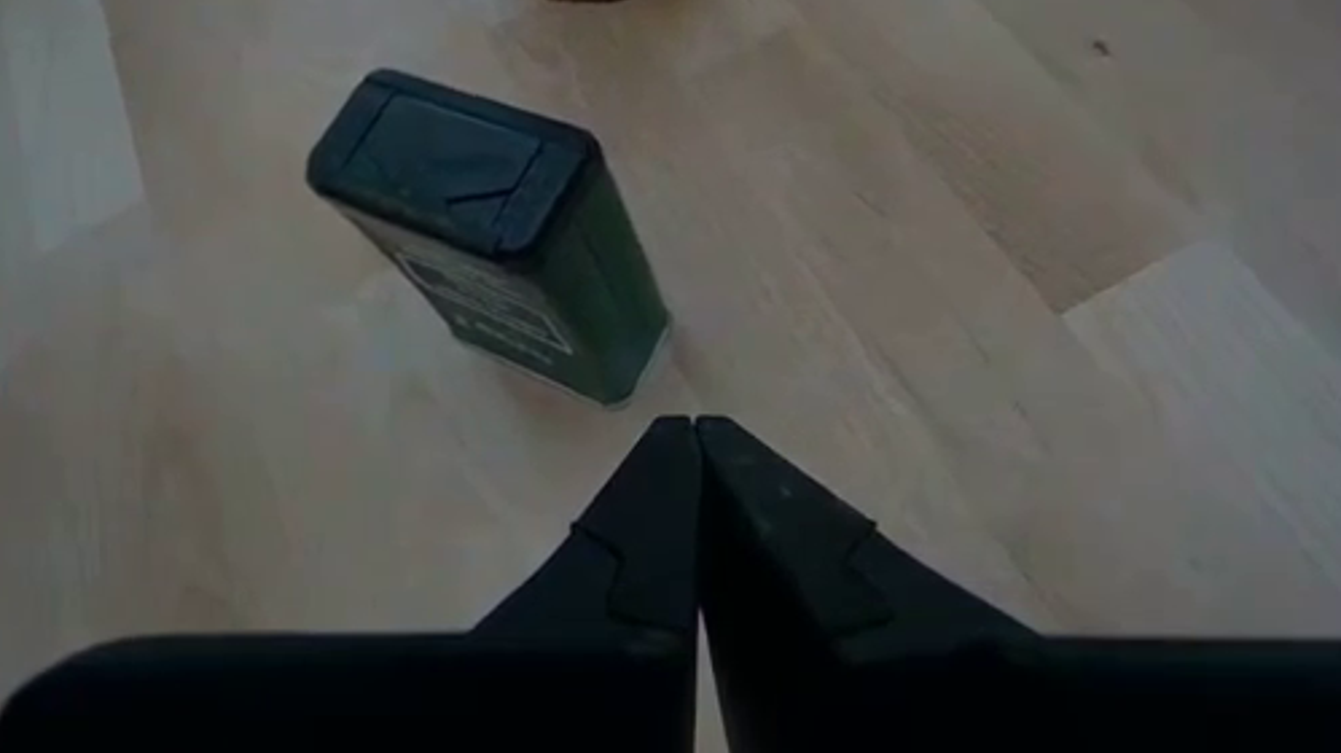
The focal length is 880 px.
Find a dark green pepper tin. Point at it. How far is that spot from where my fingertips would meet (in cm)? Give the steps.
Where the fingertips would meet: pixel (701, 449), depth ≈ 10.9 cm
Dark green pepper tin: pixel (471, 184), depth ≈ 16.5 cm
Forward = object depth − fingertip depth = 16.5 − 10.9 = 5.6 cm
Right of the fingertips ≈ -3.8 cm
Down from the fingertips ≈ -4.0 cm
Total distance = √(forward² + right² + down²) = √(5.6² + (-3.8)² + (-4.0)²) = 7.9 cm
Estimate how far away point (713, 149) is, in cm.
25.4
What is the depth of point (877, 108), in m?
0.248
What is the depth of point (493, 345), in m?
0.232
